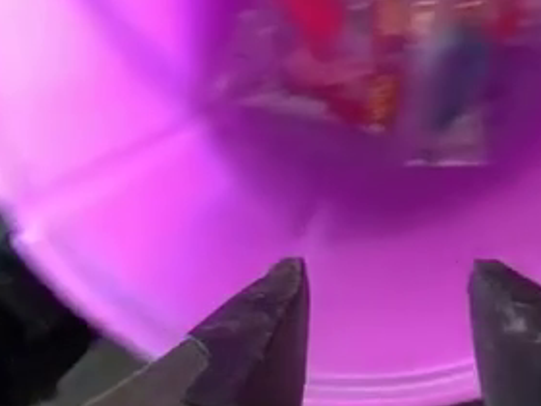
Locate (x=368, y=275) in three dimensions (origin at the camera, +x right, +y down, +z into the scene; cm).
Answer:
(3.1, 2.2, 19.3)

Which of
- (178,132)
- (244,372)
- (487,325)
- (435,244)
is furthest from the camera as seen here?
(178,132)

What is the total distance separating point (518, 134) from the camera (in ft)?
0.706

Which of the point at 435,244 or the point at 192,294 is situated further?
the point at 435,244

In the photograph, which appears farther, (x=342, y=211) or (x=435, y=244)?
(x=342, y=211)

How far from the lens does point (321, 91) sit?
24.0cm

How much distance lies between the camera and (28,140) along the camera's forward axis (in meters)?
0.163

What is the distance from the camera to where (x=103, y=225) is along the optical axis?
174mm

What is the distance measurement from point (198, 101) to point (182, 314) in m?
0.099

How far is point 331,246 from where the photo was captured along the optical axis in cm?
21.3

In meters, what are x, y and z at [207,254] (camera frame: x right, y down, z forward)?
(-0.018, 0.015, 0.192)

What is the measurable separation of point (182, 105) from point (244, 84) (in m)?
0.028

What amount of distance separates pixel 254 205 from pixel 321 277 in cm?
4.2

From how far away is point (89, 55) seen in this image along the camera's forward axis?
187 millimetres

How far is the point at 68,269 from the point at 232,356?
0.319 ft

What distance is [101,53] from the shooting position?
0.194 m

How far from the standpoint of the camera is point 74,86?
18.1 cm

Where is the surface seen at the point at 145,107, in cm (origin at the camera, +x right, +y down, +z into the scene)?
(-4.1, -3.2, 21.3)

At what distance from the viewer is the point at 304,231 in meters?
0.220

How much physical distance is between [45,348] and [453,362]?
0.155 metres

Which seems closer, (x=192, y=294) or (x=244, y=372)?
(x=244, y=372)

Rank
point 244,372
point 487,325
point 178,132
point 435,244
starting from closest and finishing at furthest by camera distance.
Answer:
1. point 244,372
2. point 487,325
3. point 435,244
4. point 178,132

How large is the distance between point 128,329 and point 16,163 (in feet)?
0.159
